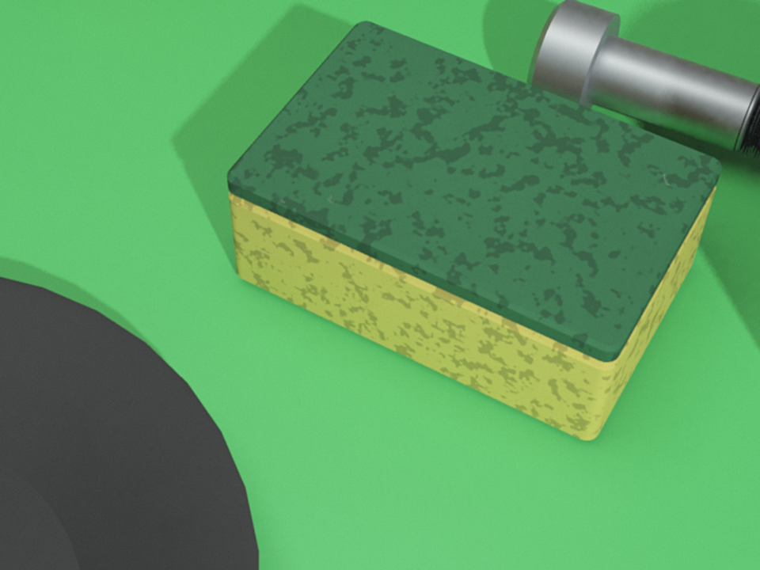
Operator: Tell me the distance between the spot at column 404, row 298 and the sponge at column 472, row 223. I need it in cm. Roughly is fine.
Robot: Roughly 2 cm.
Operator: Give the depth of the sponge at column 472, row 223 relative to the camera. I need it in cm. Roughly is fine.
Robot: Roughly 32 cm.
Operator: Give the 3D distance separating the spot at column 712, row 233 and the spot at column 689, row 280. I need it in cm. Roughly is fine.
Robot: Roughly 2 cm.
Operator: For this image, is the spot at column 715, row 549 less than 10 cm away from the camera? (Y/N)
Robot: N.
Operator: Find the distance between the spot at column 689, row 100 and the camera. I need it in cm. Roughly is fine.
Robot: Roughly 37 cm.
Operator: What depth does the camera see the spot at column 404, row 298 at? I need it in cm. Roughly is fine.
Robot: Roughly 32 cm.
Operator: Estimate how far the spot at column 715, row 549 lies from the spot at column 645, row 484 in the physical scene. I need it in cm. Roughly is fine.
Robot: Roughly 2 cm.
